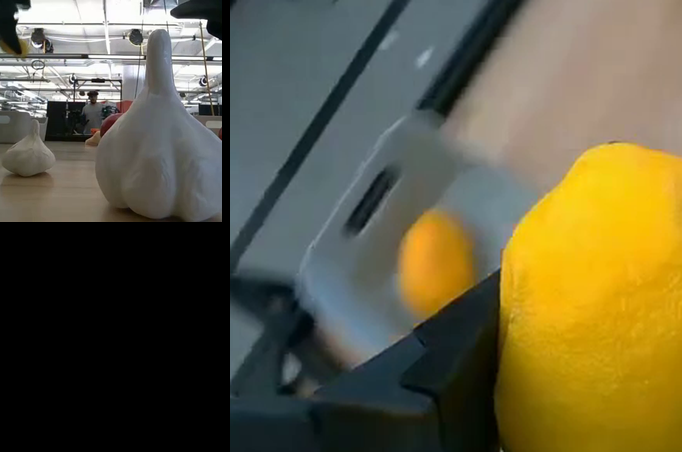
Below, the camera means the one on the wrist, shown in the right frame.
Prompt: depth from camera for point (499, 426)
Response: That's 8.2 centimetres.

Prompt: Taking 9.8 centimetres as the threshold, is the yellow lemon at (625, 316) beyond it from the camera? Answer yes or no.
Response: No

Prompt: Report the depth value at point (434, 17).
Response: Roughly 158.9 centimetres from the viewpoint.

Prompt: Could you check which is nearer to the camera, point (566, 264) or point (533, 120)?
Response: Point (566, 264) is closer.

Prompt: From this vantage point, how far off is point (456, 138)?
Response: 41.5 centimetres or so.

Prompt: Need depth of point (598, 221) from the camera.
Response: Depth: 7.7 centimetres.

Prompt: How distant is point (679, 247) from the yellow lemon at (625, 316)?
Response: Roughly 1.3 centimetres.

